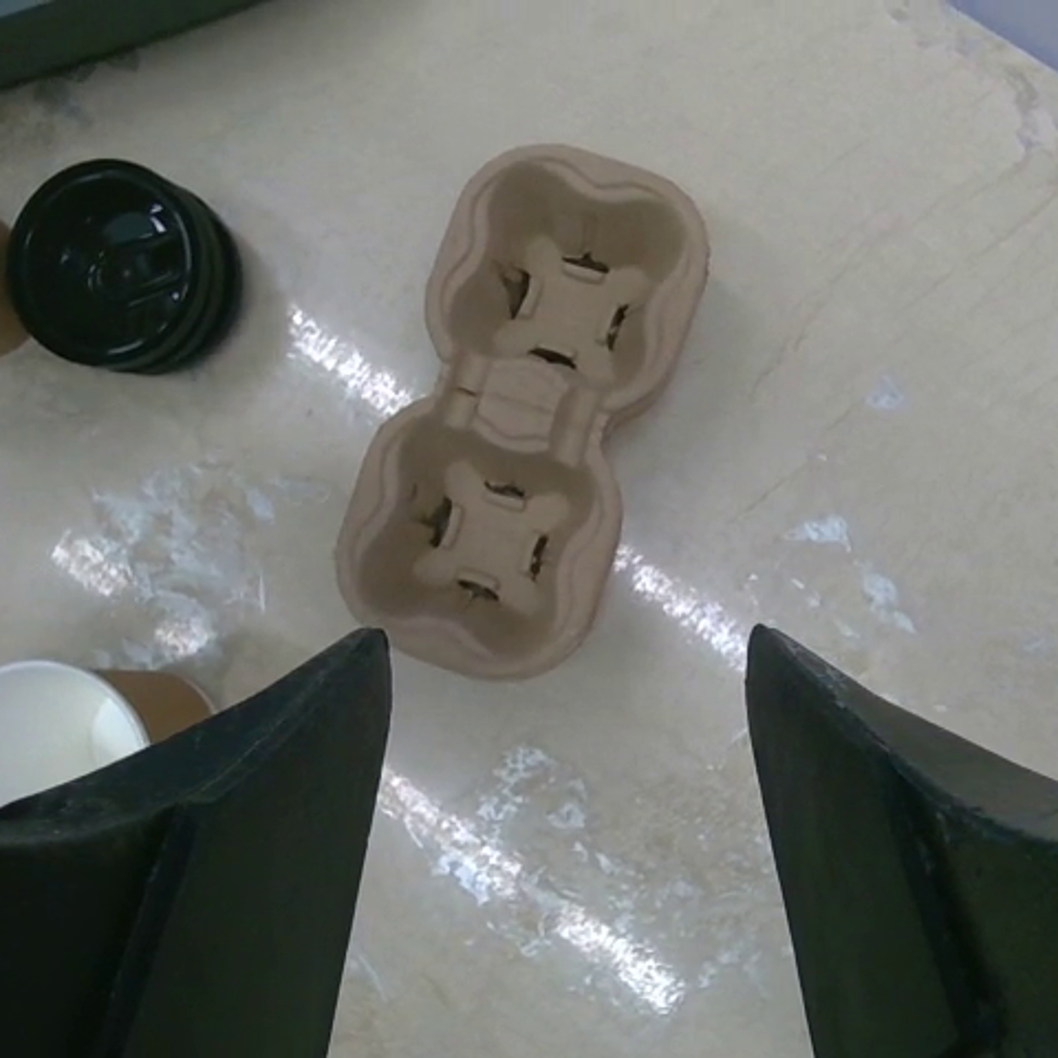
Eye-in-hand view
### Could you tell me the width of the lid at (104, 243)?
8.2 cm

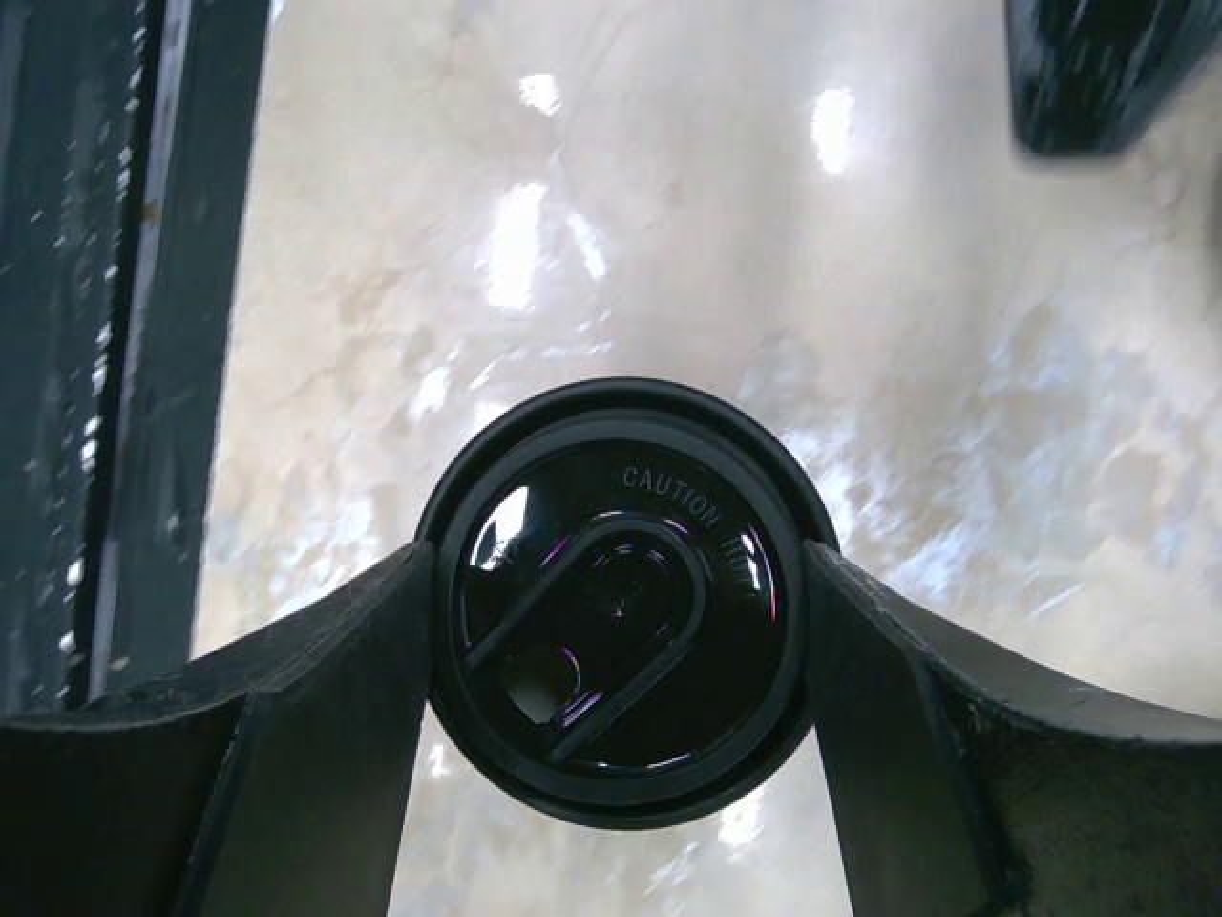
### Could you tell me the width of the round black lid?
6.8 cm

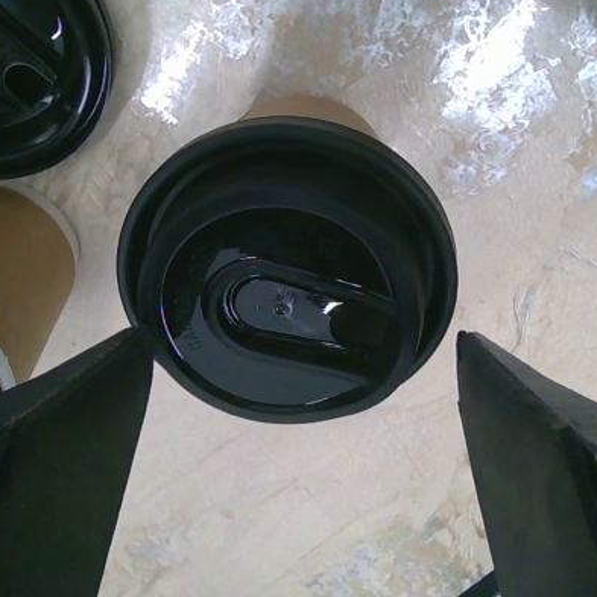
### Could you tell me the width of the black lid at (289, 263)?
7.4 cm

